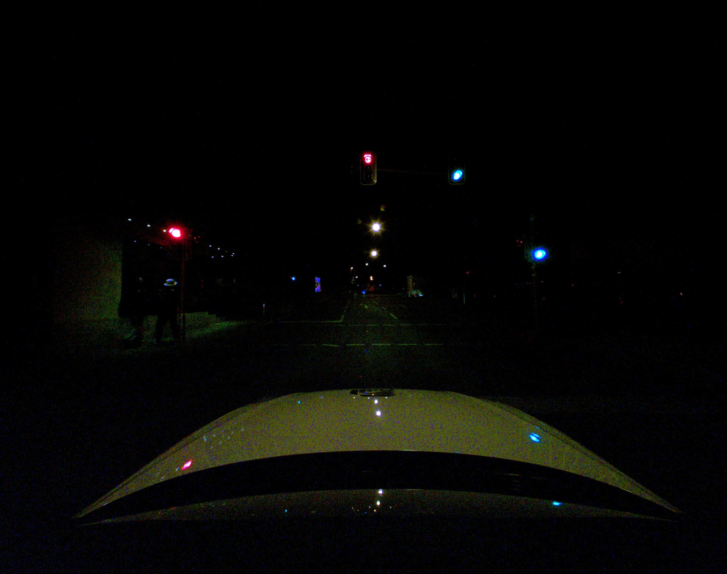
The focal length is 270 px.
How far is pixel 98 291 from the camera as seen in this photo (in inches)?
266

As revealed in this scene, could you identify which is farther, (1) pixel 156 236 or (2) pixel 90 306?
(1) pixel 156 236

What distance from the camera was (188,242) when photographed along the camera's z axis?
25.2ft

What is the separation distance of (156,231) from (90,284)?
205 centimetres

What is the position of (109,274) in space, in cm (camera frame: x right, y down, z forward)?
(-671, -28, 704)

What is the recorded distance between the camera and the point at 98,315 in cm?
671

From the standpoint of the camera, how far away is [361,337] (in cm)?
834

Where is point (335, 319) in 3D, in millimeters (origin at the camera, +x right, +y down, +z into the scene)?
(-1604, 1656, 13254)

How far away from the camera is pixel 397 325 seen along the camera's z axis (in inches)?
440

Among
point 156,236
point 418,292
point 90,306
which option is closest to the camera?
point 90,306

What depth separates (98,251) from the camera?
6751 millimetres

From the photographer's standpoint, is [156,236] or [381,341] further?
[156,236]

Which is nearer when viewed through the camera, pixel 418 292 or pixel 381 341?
pixel 381 341

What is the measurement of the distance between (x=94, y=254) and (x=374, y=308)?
52.7ft

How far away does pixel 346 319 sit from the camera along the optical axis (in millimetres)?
13225

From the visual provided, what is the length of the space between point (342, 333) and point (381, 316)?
5691 millimetres

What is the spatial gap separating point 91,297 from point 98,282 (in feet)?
1.32

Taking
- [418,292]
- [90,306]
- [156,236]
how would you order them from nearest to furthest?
[90,306], [156,236], [418,292]

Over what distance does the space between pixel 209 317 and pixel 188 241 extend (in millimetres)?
4996

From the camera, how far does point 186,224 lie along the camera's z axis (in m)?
9.21

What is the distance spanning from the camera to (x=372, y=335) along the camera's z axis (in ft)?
28.7

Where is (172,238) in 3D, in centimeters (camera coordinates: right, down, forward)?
(-626, -148, 871)

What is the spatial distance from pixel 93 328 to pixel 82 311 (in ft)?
1.66
